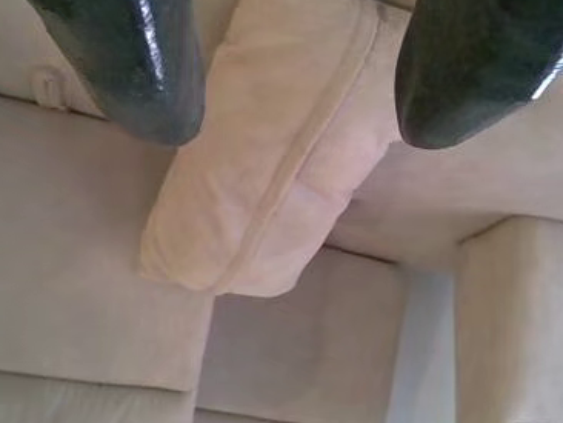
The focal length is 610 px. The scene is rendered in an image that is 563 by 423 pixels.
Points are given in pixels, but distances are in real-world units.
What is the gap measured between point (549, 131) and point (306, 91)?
17.65 inches

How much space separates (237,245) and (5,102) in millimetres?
417

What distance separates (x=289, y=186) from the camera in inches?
31.04

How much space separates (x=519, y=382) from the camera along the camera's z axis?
3.891 feet

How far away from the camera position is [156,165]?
982mm

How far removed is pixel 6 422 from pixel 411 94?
0.964 m

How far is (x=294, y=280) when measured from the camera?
1.018m

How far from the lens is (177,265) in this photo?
3.004ft

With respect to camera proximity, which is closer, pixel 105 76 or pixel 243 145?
pixel 105 76

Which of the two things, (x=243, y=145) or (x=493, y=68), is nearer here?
(x=493, y=68)

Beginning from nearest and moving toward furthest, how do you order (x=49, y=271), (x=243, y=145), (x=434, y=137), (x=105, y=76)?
(x=105, y=76)
(x=434, y=137)
(x=243, y=145)
(x=49, y=271)

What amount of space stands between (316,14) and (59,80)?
1.397 ft

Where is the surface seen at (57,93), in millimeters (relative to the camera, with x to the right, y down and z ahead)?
(-330, -175, 889)

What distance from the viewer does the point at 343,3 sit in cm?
62.8

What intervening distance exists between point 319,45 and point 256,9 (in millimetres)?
77

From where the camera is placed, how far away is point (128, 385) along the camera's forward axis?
963mm

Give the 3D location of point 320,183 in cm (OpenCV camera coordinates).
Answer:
(4.9, -3.6, 80.0)

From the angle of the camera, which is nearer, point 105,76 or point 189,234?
point 105,76

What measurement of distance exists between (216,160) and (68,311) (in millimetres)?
356

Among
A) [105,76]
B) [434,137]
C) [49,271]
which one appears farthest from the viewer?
[49,271]

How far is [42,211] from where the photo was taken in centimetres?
91.7

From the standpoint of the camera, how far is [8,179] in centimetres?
90.2

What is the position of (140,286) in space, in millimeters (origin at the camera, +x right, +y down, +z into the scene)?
(-221, 118, 964)
